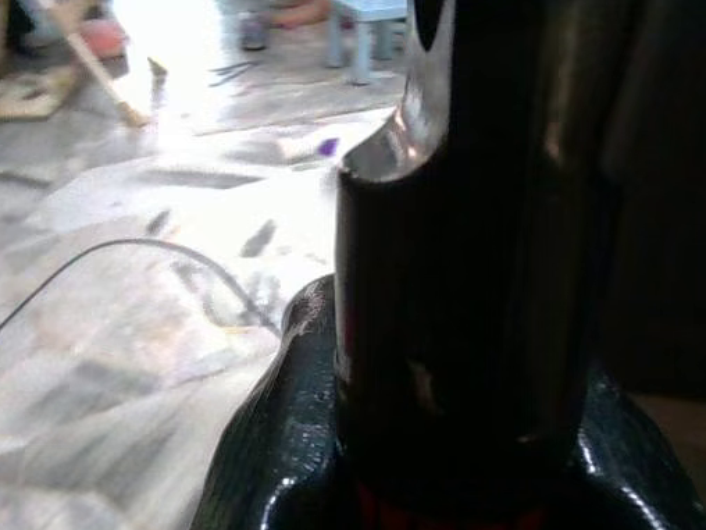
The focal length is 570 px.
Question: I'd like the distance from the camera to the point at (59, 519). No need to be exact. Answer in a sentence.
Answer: The z-distance from the camera to the point at (59, 519) is 0.9 metres.

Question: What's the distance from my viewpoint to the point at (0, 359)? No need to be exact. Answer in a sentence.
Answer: The image puts the point at (0, 359) at a depth of 1.1 metres.

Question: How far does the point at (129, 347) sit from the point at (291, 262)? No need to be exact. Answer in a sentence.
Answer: Going straight from the point at (291, 262) to the point at (129, 347) covers 0.4 metres.

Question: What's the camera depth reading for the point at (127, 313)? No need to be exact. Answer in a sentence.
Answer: Seen from the camera, the point at (127, 313) lies at a depth of 1.2 metres.

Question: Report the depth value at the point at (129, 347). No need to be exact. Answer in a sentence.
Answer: The depth of the point at (129, 347) is 1.1 metres.

